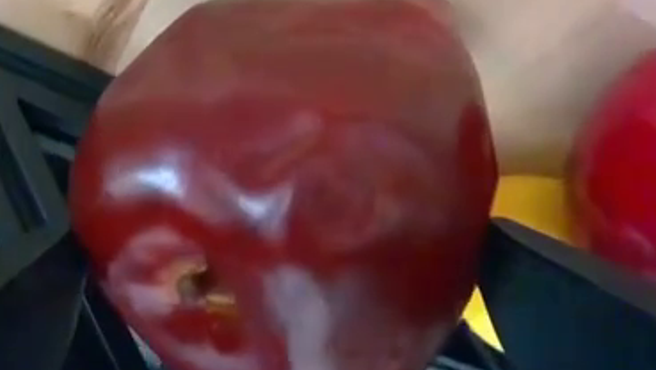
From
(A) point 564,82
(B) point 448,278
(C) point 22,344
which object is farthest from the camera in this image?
(A) point 564,82

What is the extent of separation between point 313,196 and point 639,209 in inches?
2.55

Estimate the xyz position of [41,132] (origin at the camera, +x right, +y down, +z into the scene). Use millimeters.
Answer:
(-79, -14, 149)

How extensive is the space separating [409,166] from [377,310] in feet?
0.07

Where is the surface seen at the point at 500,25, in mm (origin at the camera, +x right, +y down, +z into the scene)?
(38, -36, 136)

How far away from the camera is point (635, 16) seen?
13.3 centimetres

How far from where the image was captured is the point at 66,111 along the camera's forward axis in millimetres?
150

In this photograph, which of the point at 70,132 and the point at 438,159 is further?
the point at 70,132

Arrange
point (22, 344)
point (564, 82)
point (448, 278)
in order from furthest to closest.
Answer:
point (564, 82) → point (448, 278) → point (22, 344)

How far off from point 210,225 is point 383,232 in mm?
25

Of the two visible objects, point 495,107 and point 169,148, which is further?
point 495,107

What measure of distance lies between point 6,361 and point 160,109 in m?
0.04

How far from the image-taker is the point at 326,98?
0.08 metres

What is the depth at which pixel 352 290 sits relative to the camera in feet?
0.28

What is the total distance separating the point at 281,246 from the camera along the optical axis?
0.08 metres

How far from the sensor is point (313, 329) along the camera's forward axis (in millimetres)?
88

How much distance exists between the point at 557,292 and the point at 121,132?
0.07m

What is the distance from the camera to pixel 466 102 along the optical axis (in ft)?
0.33

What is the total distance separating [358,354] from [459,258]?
0.074ft

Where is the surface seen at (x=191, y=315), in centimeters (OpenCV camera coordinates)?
(-2.2, 2.1, 9.0)

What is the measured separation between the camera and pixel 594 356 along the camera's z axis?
0.08m

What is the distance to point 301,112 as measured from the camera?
8.2 cm

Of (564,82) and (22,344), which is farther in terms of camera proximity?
(564,82)
